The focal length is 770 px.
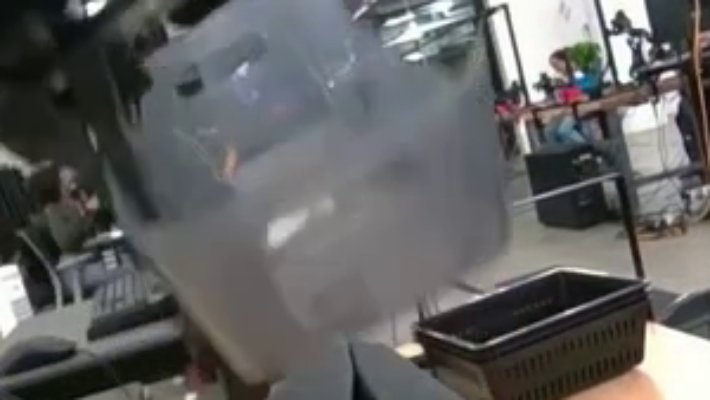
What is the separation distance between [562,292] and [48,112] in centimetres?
53.0

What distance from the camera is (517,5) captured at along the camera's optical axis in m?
4.84

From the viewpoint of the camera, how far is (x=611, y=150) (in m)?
4.21

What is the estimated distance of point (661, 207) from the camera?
4.13 meters

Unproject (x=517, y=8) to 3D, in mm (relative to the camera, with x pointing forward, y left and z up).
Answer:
(4841, -972, 1163)

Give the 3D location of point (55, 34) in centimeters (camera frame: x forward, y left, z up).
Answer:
(31.1, 12.4, 6.9)

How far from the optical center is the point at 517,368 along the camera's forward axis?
0.60m

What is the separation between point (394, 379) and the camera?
0.09m

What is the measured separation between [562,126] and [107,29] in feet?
14.51

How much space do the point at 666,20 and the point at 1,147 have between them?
4.56 meters

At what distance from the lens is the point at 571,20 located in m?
4.83

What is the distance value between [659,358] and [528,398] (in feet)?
0.45

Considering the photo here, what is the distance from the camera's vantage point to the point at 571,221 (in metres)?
4.38

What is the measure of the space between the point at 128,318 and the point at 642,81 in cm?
385.1

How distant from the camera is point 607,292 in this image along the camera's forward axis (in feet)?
2.20

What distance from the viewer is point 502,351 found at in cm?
59.4

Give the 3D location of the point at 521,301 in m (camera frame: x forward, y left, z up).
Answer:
(0.706, -0.148, -0.092)
